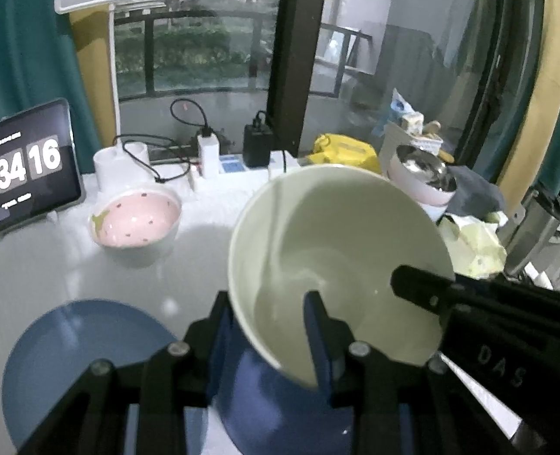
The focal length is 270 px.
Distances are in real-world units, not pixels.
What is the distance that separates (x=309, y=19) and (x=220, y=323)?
0.562 metres

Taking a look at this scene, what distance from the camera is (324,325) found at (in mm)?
91

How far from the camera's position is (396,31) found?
1.657ft

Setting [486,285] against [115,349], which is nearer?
[486,285]

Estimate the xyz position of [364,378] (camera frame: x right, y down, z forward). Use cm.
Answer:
(2.4, 4.2, 6.3)

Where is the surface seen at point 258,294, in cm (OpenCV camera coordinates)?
(-1.2, 3.8, 14.8)

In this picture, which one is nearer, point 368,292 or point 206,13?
point 368,292

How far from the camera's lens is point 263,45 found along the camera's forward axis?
477mm

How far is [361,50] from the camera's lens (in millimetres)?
521

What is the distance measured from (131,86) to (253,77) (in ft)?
0.871

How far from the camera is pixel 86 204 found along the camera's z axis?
342 millimetres

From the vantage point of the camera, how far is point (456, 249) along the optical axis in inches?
12.90

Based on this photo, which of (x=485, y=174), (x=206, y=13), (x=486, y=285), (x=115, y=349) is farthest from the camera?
(x=485, y=174)

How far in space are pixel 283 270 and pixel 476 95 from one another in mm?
1162

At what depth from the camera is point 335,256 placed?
177mm

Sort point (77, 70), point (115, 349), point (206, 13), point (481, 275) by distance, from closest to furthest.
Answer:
point (115, 349)
point (77, 70)
point (481, 275)
point (206, 13)

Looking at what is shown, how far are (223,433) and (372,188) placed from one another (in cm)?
22.1

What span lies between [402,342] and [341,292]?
0.181ft

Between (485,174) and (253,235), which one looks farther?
(485,174)

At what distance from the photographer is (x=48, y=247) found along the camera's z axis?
0.875ft

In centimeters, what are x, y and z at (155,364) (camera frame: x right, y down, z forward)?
(-3.7, 4.1, 6.5)

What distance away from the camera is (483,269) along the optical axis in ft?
1.057

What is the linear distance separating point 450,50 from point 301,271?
925mm
